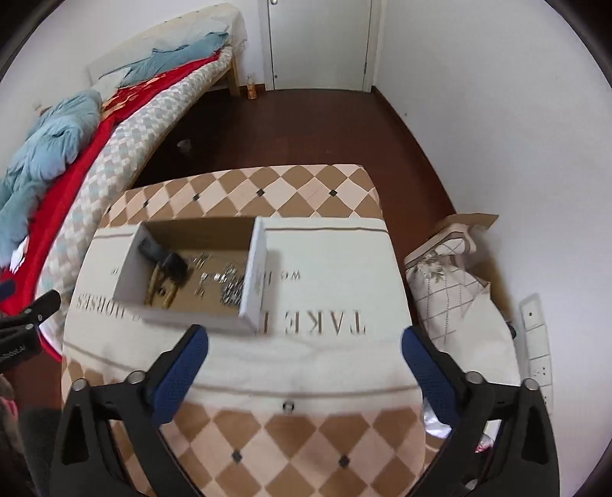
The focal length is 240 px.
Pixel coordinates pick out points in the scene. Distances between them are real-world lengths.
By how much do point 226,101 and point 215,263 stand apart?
1935 mm

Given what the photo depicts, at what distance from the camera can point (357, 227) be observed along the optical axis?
13.51 inches

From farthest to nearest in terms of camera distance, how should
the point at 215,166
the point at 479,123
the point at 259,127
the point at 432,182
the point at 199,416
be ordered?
the point at 259,127 → the point at 215,166 → the point at 432,182 → the point at 479,123 → the point at 199,416

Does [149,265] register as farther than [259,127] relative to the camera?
No

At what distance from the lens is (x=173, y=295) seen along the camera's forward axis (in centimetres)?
28.7

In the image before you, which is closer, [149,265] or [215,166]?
[149,265]

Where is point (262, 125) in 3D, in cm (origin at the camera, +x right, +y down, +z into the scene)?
(-26.9, -86.9, 132.8)

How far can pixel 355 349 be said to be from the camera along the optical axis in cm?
25.7

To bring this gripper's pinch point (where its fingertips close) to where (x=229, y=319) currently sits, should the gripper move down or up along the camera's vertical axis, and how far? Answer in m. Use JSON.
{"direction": "down", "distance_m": 0.022}

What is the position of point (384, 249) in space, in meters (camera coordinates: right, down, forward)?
(0.115, -0.015, 0.326)

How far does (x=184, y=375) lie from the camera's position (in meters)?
0.082

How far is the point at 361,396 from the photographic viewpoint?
22.9 centimetres

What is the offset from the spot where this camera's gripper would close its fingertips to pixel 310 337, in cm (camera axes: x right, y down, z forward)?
(0.6, 5.4, 13.6)

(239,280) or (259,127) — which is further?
(259,127)

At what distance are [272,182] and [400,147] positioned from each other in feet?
3.853

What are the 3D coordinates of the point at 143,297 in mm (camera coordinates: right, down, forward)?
(-225, 52, 273)

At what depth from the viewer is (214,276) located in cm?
30.4

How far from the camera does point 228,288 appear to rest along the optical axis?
295 millimetres

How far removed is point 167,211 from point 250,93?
1774 millimetres

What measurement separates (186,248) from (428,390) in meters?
0.341

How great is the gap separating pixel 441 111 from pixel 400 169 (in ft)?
1.312

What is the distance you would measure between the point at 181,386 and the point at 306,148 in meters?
1.278

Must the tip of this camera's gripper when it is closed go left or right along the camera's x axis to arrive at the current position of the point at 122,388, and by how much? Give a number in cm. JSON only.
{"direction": "left", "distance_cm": 6.5}

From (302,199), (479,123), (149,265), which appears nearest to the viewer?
(149,265)

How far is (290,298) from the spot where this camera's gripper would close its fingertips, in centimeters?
16.2

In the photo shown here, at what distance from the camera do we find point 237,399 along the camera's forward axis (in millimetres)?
227

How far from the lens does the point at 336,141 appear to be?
1.220m
